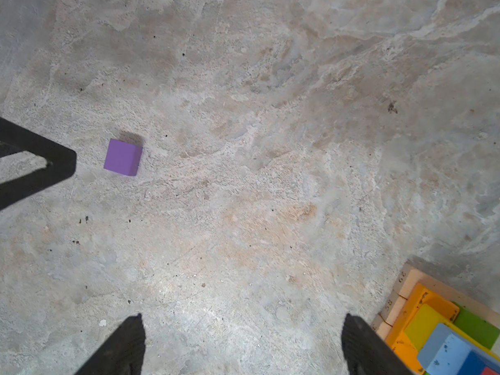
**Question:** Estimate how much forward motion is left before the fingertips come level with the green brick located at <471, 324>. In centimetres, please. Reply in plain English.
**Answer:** 7.8 cm forward.

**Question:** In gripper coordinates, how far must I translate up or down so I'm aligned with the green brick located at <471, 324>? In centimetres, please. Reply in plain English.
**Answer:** It's 10.3 cm down.

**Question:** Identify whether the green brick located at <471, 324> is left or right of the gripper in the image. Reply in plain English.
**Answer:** Going by the photo, right.

